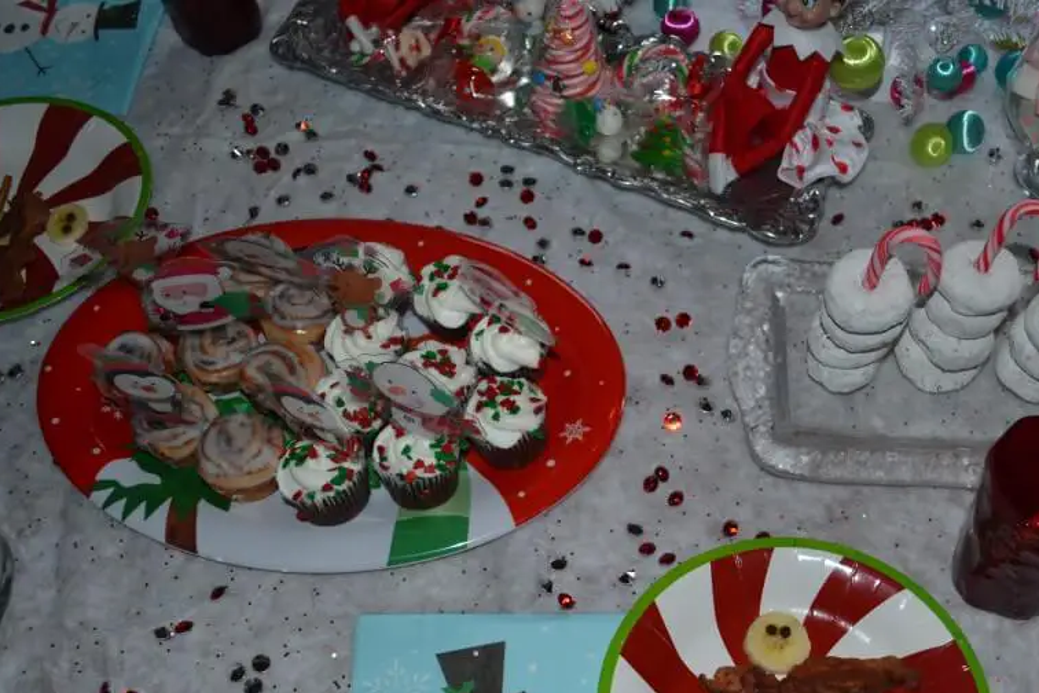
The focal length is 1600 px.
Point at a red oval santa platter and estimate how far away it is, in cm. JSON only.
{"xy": [380, 524], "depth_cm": 93.6}
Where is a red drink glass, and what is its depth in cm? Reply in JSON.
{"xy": [1023, 492], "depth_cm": 84.2}
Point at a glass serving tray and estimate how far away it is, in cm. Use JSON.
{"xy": [973, 413], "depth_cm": 98.6}
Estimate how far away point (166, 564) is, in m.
0.944
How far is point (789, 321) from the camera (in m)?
1.017
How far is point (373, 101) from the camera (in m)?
1.131
